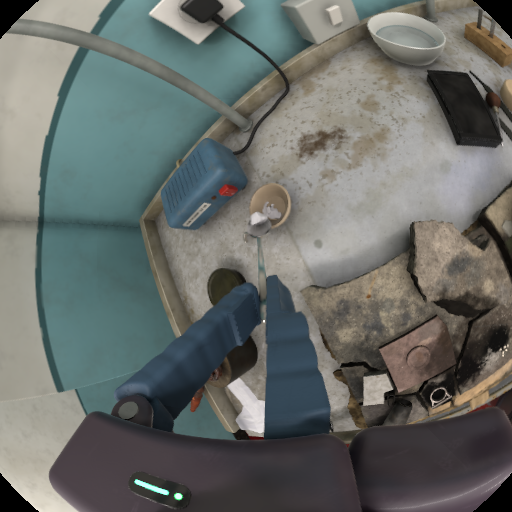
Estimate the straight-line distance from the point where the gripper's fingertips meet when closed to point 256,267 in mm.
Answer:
106

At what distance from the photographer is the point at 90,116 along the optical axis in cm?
18.4

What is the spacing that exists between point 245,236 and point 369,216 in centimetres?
17.5

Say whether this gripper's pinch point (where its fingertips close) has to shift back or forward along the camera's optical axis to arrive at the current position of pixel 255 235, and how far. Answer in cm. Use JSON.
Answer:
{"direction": "forward", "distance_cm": 4.2}

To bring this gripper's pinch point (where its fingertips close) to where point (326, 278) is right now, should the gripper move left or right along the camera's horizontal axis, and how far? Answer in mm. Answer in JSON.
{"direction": "right", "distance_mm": 74}

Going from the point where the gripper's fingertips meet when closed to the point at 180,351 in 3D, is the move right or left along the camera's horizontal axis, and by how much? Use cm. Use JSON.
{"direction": "left", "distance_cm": 5.4}

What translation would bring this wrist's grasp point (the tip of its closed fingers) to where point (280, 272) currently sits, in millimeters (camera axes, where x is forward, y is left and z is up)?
(82, -20, 13)

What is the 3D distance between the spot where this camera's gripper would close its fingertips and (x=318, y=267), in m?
0.086

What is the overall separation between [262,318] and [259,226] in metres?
0.121

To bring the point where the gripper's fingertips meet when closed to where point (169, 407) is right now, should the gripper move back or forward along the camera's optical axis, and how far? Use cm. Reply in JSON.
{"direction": "back", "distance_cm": 11.2}

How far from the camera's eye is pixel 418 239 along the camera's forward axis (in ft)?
0.441

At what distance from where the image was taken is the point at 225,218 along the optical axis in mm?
326

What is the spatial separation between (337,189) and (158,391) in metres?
0.258

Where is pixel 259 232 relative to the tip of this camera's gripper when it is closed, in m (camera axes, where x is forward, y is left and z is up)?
(0.047, 0.009, 0.063)

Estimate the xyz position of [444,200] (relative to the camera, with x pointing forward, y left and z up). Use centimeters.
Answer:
(15.2, -21.3, 6.3)

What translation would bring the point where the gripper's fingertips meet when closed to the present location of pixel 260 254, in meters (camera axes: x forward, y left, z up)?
(0.008, 0.008, 0.037)

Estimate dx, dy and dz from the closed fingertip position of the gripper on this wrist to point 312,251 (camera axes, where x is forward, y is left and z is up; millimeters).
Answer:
(57, -58, 41)

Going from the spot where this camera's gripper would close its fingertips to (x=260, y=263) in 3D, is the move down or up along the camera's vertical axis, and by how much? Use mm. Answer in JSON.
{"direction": "up", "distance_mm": 28}

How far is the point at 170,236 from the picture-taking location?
0.418 meters

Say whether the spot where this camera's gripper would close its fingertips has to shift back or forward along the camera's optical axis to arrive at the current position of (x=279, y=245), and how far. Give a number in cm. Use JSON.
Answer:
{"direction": "forward", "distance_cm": 8.2}
